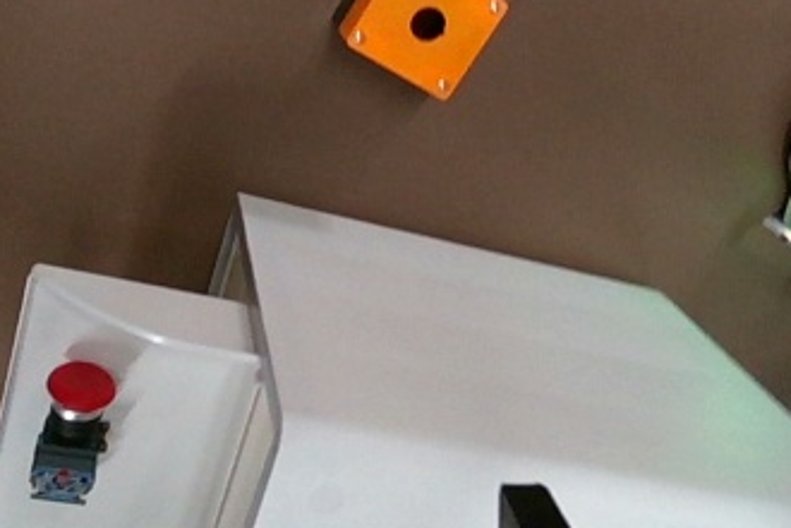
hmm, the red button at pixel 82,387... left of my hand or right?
Easy: left.
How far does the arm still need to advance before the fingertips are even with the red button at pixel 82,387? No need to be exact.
The red button at pixel 82,387 is 0.34 m ahead.
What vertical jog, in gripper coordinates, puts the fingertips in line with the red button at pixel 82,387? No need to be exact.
The gripper should go 0.10 m down.
